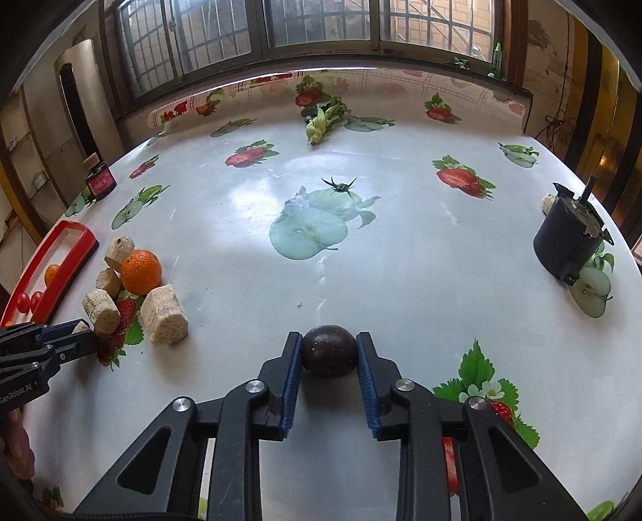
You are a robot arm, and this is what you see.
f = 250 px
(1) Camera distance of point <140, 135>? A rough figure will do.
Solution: About 130 centimetres.
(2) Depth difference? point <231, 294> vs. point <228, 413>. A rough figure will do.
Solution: About 9 centimetres.
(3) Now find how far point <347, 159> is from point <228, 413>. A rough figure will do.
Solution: About 27 centimetres.
